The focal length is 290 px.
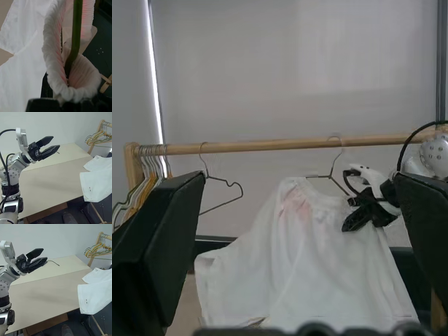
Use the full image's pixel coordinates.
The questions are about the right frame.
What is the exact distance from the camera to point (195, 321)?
56.5 centimetres

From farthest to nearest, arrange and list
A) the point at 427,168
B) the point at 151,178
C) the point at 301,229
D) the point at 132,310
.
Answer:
the point at 151,178
the point at 301,229
the point at 427,168
the point at 132,310

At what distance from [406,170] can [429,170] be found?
0.124 ft

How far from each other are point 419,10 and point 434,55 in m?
0.158

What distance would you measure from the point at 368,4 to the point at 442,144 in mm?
804

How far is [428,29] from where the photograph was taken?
3.246 feet

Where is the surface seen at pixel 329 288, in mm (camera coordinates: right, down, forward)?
(86, 211, 506)

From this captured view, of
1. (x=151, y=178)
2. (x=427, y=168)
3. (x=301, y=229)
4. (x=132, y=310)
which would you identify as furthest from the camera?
(x=151, y=178)

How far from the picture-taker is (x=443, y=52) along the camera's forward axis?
3.166 ft

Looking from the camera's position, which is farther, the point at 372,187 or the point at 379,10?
the point at 379,10

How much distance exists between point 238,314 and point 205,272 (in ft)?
0.350

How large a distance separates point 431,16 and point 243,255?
98.4 centimetres

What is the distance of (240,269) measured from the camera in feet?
1.866

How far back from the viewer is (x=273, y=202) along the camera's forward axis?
0.637 metres

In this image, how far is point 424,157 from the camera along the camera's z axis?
436 millimetres

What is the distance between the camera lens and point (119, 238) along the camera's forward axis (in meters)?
0.064

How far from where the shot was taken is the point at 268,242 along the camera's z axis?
582 mm

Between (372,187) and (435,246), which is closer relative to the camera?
(435,246)

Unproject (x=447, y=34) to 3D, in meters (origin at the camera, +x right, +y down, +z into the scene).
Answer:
(0.547, -0.437, 0.948)

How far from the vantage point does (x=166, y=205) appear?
72 millimetres

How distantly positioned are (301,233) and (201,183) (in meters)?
0.500

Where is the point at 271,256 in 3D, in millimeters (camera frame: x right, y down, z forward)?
(-17, 171, 564)
